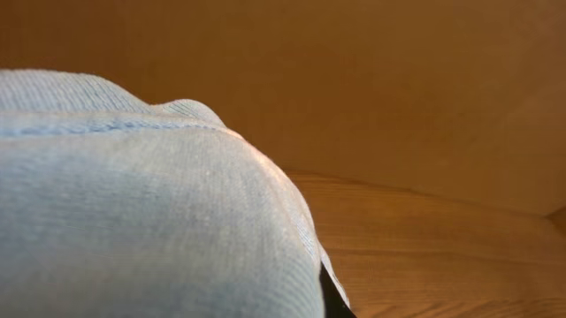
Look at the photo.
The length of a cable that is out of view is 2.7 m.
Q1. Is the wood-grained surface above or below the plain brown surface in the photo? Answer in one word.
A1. Below

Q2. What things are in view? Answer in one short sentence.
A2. A pale bluish-grey piece of fabric, a plain brown upright surface, a brown wood-grained surface and a small dark object are in view.

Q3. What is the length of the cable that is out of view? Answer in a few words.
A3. 2.7 m

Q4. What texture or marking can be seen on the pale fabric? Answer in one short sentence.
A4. It has fine ribbed lines and a stitched seam running across it.

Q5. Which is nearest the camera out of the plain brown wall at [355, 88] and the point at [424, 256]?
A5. plain brown wall

